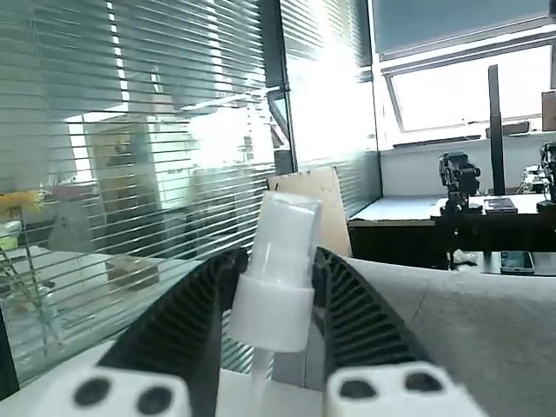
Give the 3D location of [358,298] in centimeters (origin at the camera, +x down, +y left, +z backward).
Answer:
(2.4, -2.0, -10.6)

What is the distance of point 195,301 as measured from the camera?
0.341ft

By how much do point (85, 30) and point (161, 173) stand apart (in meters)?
0.348

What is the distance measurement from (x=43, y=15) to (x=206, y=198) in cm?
56.0

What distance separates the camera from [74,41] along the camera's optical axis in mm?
820

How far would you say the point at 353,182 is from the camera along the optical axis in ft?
6.758

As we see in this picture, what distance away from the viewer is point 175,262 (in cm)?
99.9

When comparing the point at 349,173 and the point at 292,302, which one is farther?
the point at 349,173

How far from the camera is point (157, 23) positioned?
1.028m

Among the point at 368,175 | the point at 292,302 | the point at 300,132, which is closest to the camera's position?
the point at 292,302

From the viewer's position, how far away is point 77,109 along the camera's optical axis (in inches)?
32.06

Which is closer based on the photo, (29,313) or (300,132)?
(29,313)

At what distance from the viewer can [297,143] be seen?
5.225 feet

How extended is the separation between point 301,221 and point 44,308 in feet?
2.512

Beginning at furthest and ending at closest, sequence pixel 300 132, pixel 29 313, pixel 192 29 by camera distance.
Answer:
1. pixel 300 132
2. pixel 192 29
3. pixel 29 313

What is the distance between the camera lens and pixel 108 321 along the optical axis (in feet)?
2.707

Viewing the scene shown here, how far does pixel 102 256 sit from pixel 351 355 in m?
0.853

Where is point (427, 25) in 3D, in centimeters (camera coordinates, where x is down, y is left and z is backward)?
(-114.3, -88.8, -245.4)

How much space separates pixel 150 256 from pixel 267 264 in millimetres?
878

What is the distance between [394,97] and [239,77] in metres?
1.596

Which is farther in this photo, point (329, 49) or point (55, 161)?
point (329, 49)

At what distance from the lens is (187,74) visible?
110.1cm

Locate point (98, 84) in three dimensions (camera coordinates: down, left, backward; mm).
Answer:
(-272, 410, -863)
